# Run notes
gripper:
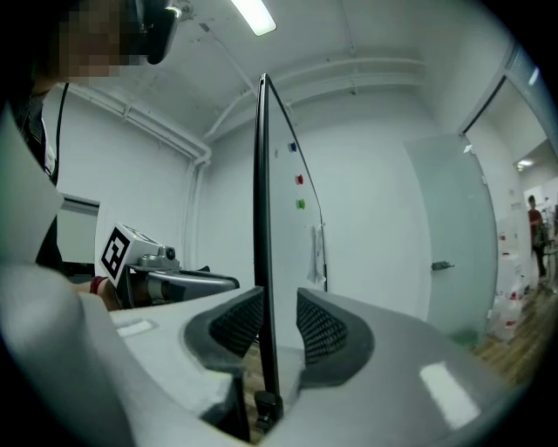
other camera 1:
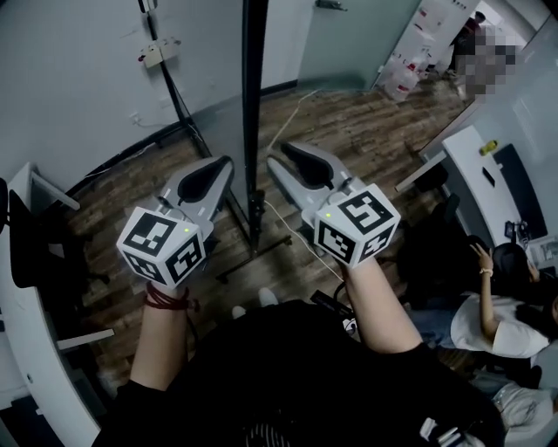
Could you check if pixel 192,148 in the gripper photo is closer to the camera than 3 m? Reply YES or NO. YES
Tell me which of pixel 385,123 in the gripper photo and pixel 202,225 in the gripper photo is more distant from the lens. Pixel 202,225 in the gripper photo
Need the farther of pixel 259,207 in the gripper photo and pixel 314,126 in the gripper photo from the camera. Pixel 314,126 in the gripper photo
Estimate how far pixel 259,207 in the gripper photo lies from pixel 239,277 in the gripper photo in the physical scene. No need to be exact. 1.7 m
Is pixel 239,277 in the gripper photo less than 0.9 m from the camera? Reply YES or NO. NO
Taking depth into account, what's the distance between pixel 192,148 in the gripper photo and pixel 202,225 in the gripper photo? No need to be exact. 1.2 m
